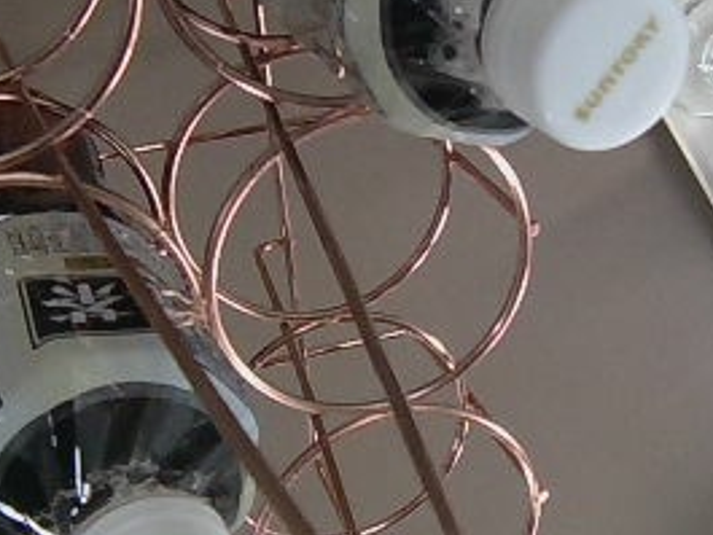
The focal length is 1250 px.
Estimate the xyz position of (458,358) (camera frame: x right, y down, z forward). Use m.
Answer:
(0.051, 0.046, 0.626)

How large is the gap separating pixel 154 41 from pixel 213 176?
66 millimetres

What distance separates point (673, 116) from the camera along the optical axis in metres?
0.58

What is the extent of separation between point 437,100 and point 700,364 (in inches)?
18.29

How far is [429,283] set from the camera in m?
0.60

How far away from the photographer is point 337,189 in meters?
0.55

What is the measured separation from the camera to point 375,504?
676 millimetres

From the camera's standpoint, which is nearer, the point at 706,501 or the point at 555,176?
the point at 555,176

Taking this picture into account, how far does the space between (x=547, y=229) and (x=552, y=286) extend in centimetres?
3.6

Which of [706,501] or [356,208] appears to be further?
[706,501]

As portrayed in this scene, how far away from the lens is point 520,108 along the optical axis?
24.9 cm

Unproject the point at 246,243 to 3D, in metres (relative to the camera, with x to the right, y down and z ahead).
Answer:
(-0.048, -0.011, 0.553)

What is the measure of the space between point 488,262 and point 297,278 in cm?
9.5

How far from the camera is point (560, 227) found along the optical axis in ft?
1.97

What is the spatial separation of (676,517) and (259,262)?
0.36 m

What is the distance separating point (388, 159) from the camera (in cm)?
55.1

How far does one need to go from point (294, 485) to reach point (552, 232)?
0.19 metres

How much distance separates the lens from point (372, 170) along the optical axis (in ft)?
1.81

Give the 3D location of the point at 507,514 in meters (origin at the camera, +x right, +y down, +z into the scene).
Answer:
(0.087, 0.143, 0.716)

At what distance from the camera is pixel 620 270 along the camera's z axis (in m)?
0.63
